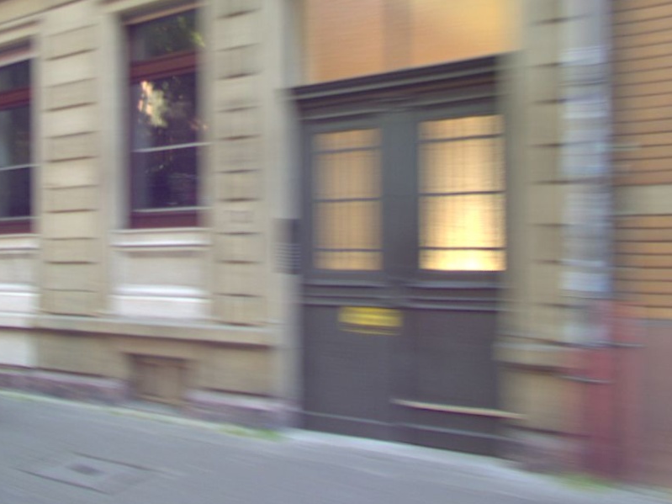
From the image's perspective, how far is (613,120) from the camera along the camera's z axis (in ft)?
18.3

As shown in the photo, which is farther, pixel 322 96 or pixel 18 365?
pixel 18 365

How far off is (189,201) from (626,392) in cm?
391

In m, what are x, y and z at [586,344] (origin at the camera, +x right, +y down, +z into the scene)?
(1.45, 0.54, 5.48)

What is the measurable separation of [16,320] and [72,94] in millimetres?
2278

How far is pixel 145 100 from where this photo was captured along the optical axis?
807 cm

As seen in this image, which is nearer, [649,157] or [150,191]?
[649,157]

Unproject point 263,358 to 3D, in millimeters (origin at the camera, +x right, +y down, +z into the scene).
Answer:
(-582, 826, 6693)

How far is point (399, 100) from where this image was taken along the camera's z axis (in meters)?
6.45

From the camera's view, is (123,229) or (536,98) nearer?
(536,98)

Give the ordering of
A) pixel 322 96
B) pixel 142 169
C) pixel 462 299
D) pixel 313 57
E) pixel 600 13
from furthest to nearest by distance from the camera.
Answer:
pixel 142 169 > pixel 313 57 > pixel 322 96 > pixel 462 299 > pixel 600 13

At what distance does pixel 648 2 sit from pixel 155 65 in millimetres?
4027

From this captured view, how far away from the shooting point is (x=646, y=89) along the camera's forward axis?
17.9 ft

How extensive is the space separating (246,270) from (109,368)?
177 cm

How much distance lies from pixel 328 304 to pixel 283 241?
0.59 metres

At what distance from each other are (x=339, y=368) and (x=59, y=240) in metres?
3.11

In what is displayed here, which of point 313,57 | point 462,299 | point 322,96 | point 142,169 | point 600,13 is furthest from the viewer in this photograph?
point 142,169

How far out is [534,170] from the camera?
18.9 feet

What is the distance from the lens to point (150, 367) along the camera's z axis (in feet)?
24.6

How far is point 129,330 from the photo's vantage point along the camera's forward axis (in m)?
7.30

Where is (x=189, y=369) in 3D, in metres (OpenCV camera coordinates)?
(-1.28, 1.00, 7.28)

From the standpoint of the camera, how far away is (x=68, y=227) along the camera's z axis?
7807mm

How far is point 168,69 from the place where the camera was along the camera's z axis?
752 centimetres
